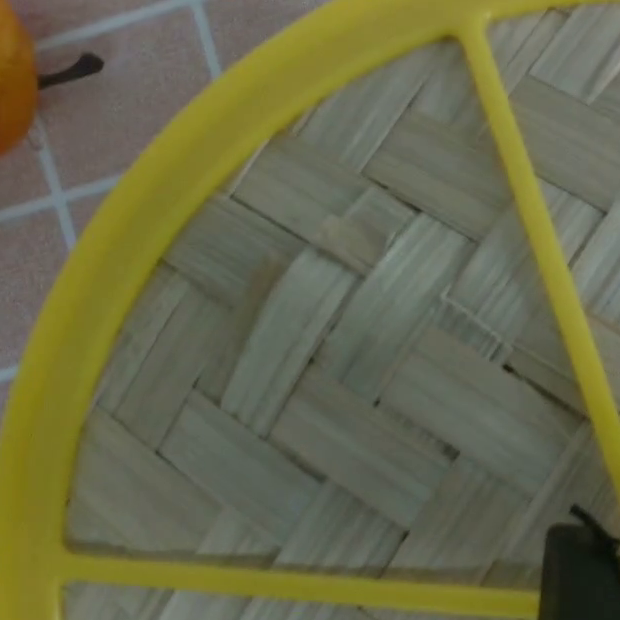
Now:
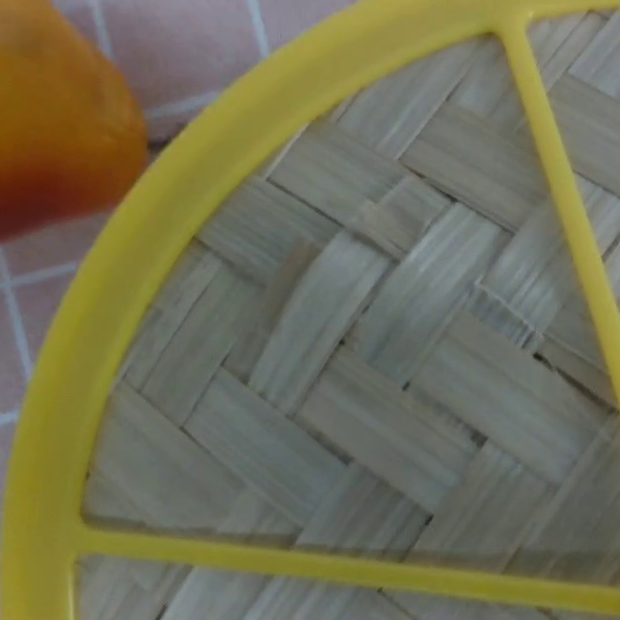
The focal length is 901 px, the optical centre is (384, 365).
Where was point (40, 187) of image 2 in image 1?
out of view
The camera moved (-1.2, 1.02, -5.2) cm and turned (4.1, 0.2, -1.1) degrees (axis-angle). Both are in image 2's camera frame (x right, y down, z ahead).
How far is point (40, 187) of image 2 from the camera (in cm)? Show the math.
In image 1: out of view, so can't triangulate
Depth by eye ≈ 25.3 cm
